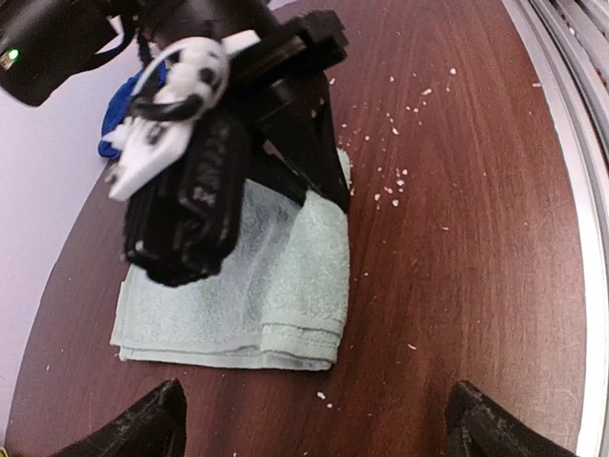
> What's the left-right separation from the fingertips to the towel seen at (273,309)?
19 mm to the left
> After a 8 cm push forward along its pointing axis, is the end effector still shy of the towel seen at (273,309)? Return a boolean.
False
